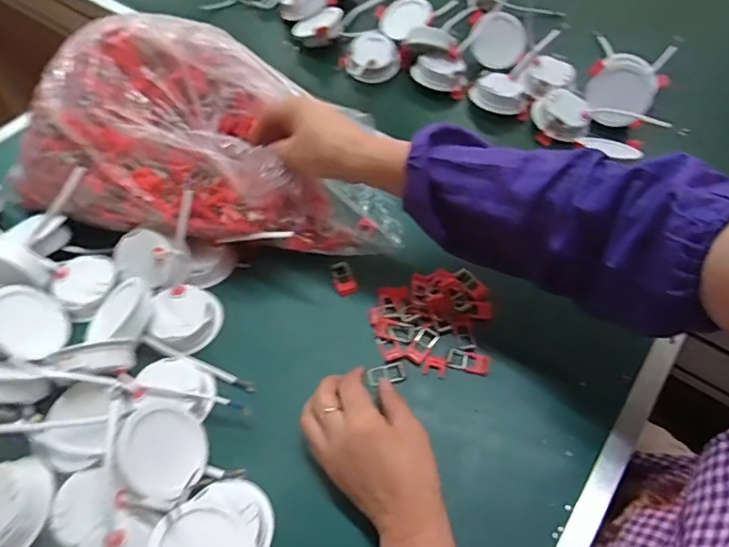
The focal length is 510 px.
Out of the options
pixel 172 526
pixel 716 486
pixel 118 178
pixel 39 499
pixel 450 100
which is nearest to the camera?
pixel 716 486

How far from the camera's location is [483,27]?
0.72 metres

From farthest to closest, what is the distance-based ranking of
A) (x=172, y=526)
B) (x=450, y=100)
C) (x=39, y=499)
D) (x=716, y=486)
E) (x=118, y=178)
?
(x=450, y=100)
(x=118, y=178)
(x=39, y=499)
(x=172, y=526)
(x=716, y=486)

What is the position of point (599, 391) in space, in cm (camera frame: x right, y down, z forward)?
(20.8, 10.5, 45.2)

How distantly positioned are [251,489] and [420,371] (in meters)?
0.17

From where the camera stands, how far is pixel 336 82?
0.72 meters

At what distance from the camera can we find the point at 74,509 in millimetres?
395

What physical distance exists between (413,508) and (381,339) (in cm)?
16.4

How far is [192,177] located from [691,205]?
43.0 centimetres

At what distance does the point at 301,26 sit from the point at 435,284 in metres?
0.49

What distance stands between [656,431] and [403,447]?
1.249 ft

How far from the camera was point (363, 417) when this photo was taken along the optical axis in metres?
0.38

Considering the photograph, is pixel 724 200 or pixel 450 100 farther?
pixel 450 100

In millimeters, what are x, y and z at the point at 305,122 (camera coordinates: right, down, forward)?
(-50, -128, 433)

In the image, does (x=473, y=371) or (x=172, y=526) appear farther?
(x=473, y=371)

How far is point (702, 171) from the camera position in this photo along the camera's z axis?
338 mm

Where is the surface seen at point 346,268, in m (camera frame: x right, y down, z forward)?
(-0.019, -0.005, 0.526)

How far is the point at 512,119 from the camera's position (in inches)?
26.02

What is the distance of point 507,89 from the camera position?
2.137ft

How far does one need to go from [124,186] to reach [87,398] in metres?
0.19

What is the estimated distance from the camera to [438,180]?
0.40 meters

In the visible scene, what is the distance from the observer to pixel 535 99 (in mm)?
676

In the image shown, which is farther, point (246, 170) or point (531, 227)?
point (246, 170)
